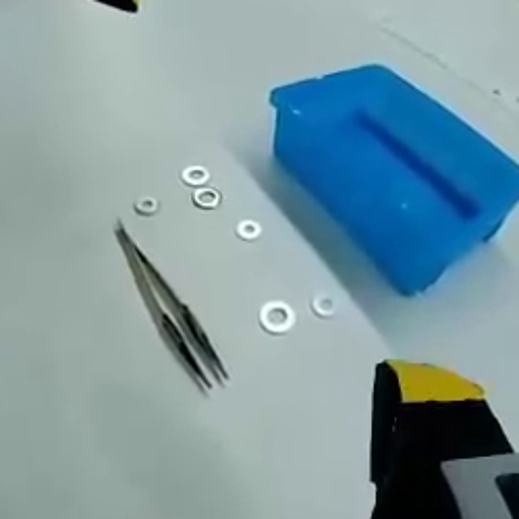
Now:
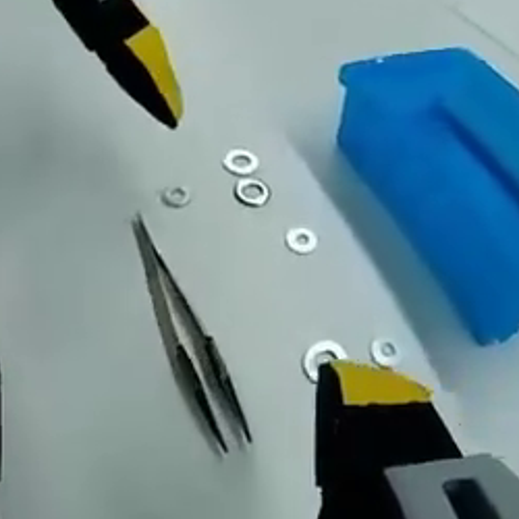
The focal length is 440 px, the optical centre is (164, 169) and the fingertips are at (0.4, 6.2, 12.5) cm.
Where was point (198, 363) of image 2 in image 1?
[179, 325]
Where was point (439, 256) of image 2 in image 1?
[361, 232]
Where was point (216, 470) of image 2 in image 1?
[203, 404]
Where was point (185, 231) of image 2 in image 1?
[156, 231]
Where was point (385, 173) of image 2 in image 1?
[314, 173]
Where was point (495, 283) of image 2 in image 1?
[411, 247]
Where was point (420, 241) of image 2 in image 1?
[346, 223]
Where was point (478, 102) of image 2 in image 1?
[394, 109]
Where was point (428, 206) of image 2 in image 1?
[353, 194]
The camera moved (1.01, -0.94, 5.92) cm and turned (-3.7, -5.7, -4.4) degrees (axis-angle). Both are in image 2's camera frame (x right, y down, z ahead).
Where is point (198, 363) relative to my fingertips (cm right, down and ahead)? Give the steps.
In image 1: (179, 325)
Lens distortion: large, but it mostly cancels out here
Without the rotation = (179, 325) rotated by (3.7, 5.7, 4.4) degrees = (212, 297)
Disparity in y = 297 - 363 = -66 px
Pixels from centre = 297 - 169 = 128 px
Depth = (focal length · move down - pixels from centre · move ahead) / disparity = (440 · (-0.94) - 128 · 5.92) / (-66) = (-413.6 - 757.76) / (-66) = -1171.36 / (-66) = 17.7 cm
Right of the camera ≈ 1.5 cm
Down from the camera ≈ 8.4 cm
From the fingertips = (right, down, depth) - fingertips = (1.5, 8.4, 17.7) - (0.4, 6.2, 12.5) = (1.1, 2.2, 5.2) cm
Would the fingertips close on that exact spot? no
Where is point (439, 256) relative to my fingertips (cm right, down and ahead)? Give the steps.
In image 1: (361, 232)
Lens distortion: too large to triangulate
Estimated depth ≈ 17.9 cm
Right of the camera ≈ 13.2 cm
Down from the camera ≈ 4.2 cm
From the fingertips = (right, down, depth) - fingertips = (13.2, 4.2, 17.9) - (0.4, 6.2, 12.5) = (12.8, -2.0, 5.4) cm
Would the fingertips close on that exact spot? no
